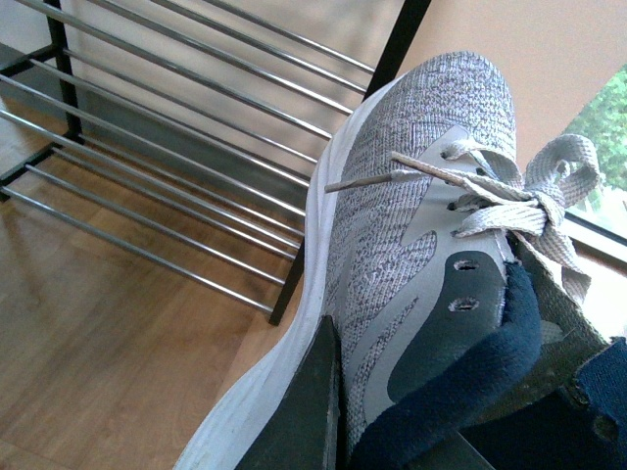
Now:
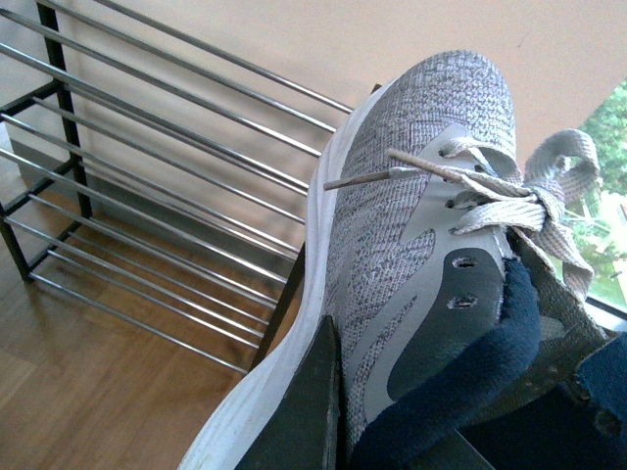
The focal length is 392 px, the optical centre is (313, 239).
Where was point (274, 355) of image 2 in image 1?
[273, 354]
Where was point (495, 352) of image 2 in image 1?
on the gripper
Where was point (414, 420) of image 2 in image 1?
on the gripper
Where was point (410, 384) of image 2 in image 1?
on the gripper
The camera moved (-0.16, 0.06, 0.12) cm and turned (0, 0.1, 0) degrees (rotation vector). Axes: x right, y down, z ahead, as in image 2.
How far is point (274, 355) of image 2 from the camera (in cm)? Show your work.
In image 1: (273, 354)
Lens distortion: small
Corrected for the turn = (273, 354) rotated by (0, -0.1, 0) degrees = (272, 354)
Parallax in x = 272 - 274 = -2 px, too small to triangulate
Depth ~ 12.6 cm
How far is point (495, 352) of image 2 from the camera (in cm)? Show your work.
In image 1: it moves with the camera, so can't triangulate
Depth ~ 6.0 cm
